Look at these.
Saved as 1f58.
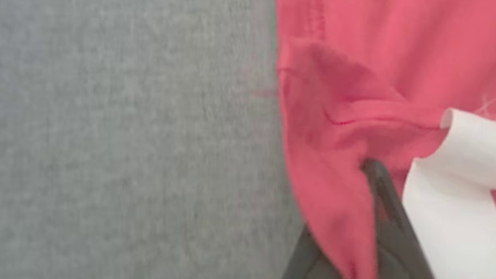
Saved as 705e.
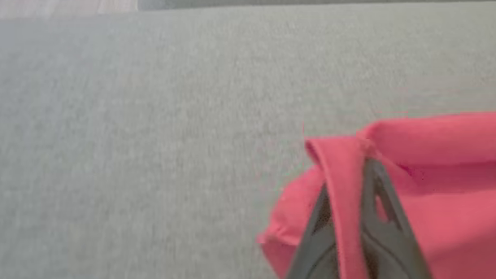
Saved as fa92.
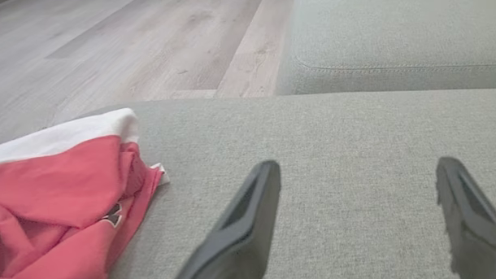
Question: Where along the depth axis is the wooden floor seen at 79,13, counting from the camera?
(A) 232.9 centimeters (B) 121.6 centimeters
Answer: A

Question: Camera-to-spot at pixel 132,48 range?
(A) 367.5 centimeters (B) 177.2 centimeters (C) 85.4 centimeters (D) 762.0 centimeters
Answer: B

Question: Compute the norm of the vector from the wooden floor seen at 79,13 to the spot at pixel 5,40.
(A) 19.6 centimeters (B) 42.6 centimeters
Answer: B

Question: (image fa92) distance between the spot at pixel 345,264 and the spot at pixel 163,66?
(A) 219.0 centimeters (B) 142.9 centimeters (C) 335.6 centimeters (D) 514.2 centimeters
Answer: B

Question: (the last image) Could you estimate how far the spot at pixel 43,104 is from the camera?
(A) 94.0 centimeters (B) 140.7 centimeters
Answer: B

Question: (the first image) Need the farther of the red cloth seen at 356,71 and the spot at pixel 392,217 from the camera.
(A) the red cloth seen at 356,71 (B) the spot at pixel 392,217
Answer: A

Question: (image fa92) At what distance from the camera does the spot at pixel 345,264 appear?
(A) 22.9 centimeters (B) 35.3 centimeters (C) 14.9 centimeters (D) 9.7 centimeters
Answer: A

